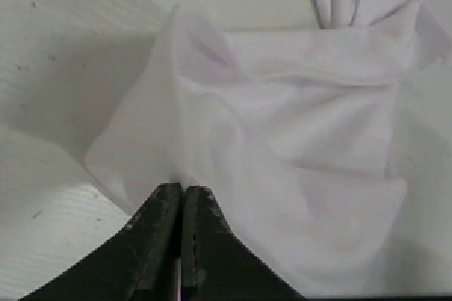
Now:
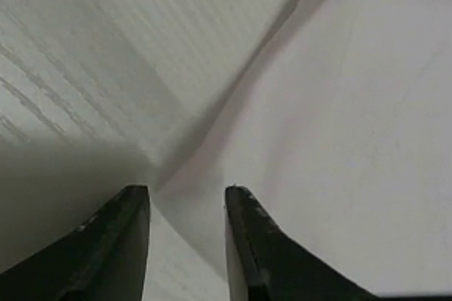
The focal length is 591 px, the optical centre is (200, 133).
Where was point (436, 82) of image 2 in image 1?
out of view
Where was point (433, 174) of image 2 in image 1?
out of view
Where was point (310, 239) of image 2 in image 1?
out of view
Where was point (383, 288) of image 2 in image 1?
[247, 11]
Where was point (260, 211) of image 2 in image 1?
on the gripper
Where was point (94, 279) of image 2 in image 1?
on the gripper
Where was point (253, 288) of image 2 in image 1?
on the gripper
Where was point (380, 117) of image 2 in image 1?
out of view
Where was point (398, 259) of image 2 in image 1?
out of view
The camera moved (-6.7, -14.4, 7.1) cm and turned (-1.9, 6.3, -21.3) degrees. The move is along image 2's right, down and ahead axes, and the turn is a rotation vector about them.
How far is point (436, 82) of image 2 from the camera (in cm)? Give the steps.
Same point in image 1: out of view, so can't triangulate
Estimated depth ≈ 26.6 cm
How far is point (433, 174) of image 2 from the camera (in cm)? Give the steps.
Same point in image 1: out of view, so can't triangulate
Estimated depth ≈ 28.3 cm
